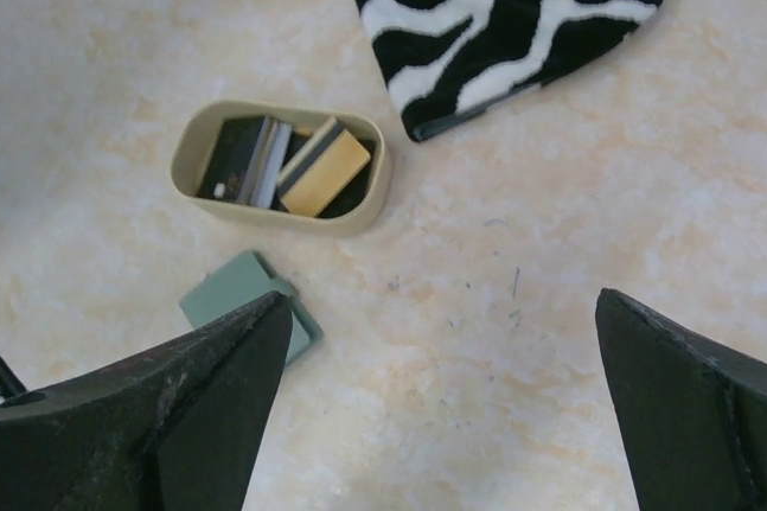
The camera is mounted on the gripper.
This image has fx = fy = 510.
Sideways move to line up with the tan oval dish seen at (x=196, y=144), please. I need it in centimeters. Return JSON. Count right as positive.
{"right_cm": -23.3}

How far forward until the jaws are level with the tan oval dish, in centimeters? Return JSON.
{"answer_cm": 28.0}

